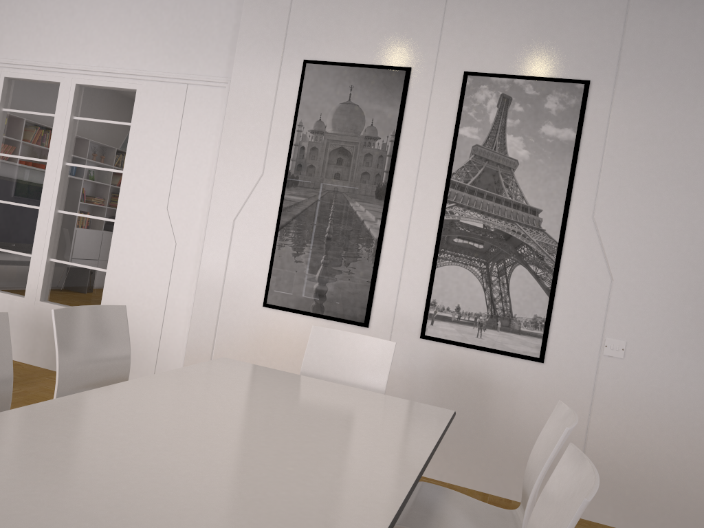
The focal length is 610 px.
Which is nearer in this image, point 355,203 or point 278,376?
point 278,376

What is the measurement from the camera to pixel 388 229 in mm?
4107

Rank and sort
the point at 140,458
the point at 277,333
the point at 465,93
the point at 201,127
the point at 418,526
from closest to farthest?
the point at 140,458 → the point at 418,526 → the point at 465,93 → the point at 277,333 → the point at 201,127

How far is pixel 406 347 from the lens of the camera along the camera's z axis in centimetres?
404

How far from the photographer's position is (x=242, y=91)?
446 centimetres

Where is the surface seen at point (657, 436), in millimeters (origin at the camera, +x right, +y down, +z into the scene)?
(1801, 1090, 3593)

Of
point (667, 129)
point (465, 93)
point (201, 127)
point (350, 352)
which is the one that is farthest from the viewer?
point (201, 127)

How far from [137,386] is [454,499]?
1302 mm

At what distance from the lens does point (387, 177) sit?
411 centimetres

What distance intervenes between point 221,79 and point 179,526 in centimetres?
393

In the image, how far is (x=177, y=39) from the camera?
4827 mm

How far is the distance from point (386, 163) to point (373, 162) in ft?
0.29

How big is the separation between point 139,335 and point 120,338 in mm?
1983

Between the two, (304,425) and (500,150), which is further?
(500,150)

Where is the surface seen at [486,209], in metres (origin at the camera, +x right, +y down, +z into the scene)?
(0.86, -0.27, 3.91)

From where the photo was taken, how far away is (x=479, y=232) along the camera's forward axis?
392 cm

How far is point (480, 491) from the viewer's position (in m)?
3.86

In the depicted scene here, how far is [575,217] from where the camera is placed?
12.4 ft

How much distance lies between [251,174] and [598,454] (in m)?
2.93

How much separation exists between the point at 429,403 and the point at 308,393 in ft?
5.02

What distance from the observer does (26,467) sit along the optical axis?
4.82 feet

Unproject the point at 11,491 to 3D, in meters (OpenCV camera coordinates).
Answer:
(-0.75, 0.53, 1.34)

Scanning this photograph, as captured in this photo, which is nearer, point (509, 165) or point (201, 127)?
point (509, 165)
